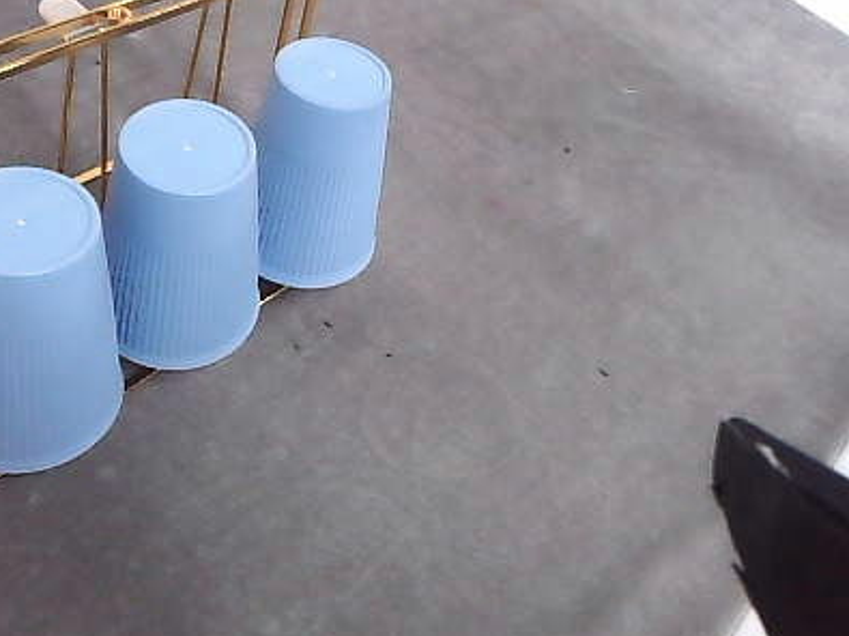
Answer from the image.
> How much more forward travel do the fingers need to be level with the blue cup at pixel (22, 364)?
22.0 centimetres
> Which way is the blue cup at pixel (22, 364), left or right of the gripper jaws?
left
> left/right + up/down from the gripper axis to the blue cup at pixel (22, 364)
12.5 centimetres to the left / 10.9 centimetres down
